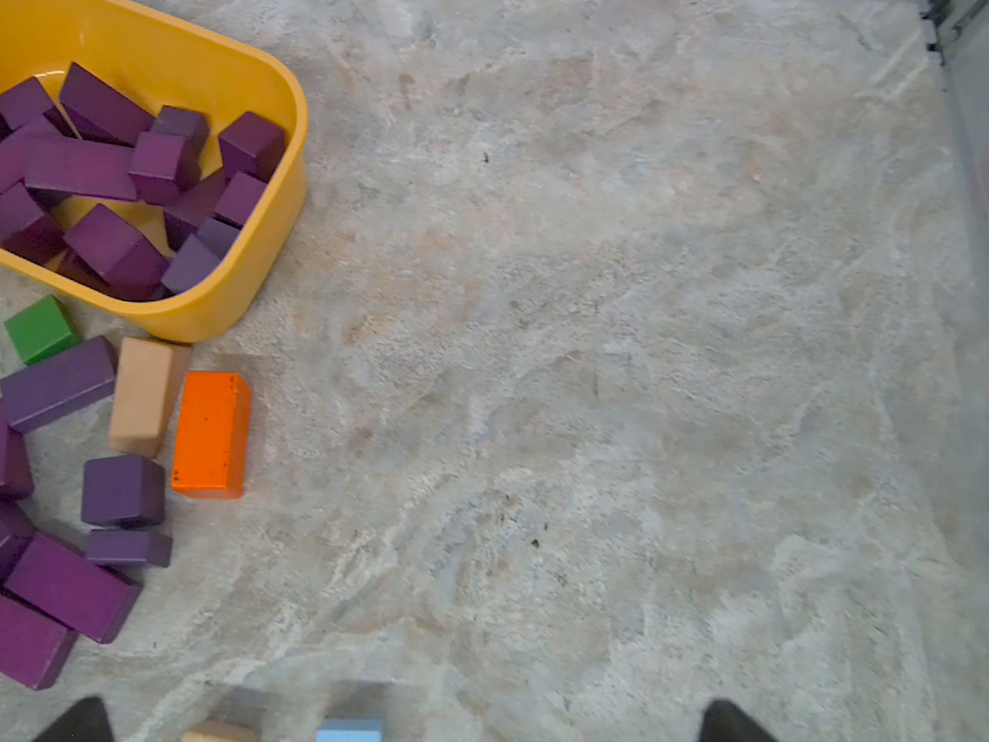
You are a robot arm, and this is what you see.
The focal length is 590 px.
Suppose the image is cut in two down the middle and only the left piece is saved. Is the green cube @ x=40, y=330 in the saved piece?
yes
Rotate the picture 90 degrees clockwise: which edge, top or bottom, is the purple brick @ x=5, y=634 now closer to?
top
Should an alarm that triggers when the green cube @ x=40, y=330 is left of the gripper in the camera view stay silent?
no
